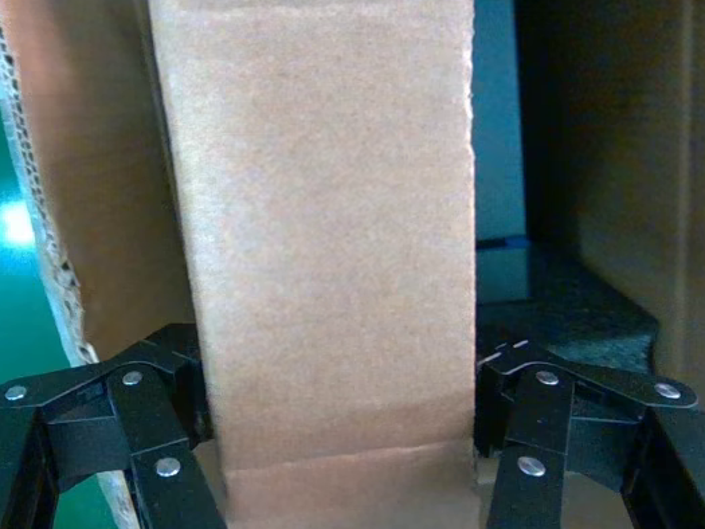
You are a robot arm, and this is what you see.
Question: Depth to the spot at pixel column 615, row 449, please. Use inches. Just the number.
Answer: 4.7

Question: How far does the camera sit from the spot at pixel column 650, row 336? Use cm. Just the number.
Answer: 38.0

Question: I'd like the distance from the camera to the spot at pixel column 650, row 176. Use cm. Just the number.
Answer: 37.3

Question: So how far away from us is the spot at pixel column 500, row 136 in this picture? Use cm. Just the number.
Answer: 43.8

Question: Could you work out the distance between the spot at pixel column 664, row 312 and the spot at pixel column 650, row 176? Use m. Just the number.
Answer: 0.082

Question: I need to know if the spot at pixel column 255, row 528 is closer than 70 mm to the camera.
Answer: no

